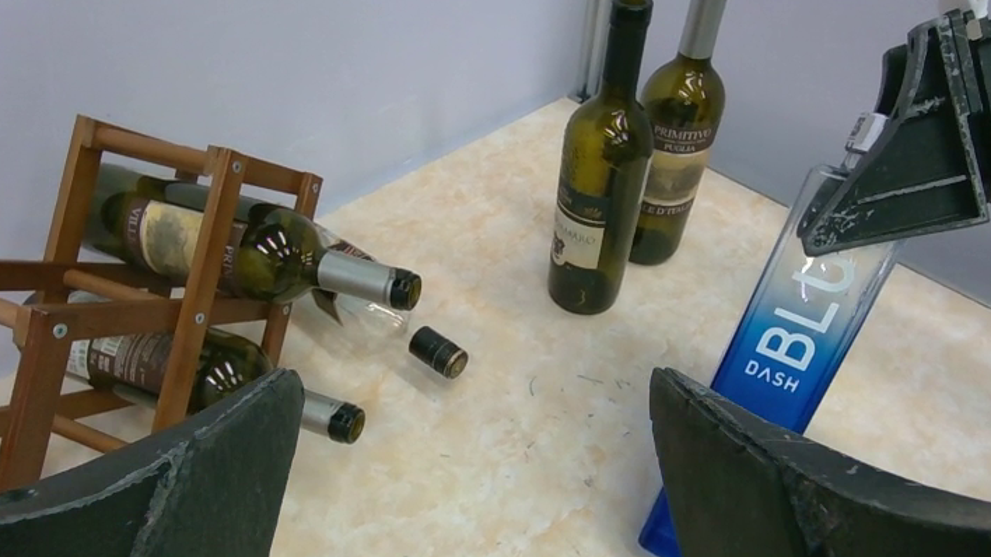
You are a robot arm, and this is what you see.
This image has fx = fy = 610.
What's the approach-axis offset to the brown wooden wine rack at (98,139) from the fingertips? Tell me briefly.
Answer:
Still 28.0 centimeters.
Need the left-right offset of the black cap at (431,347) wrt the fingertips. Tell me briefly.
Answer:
For the black cap at (431,347): 3.6 centimeters left.
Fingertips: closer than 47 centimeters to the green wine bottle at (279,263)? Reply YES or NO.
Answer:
YES
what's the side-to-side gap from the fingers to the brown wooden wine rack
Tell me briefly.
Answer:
26.4 centimeters left, more or less.
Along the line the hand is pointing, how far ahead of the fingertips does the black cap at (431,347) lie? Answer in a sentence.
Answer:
That'd be 23.2 centimeters.
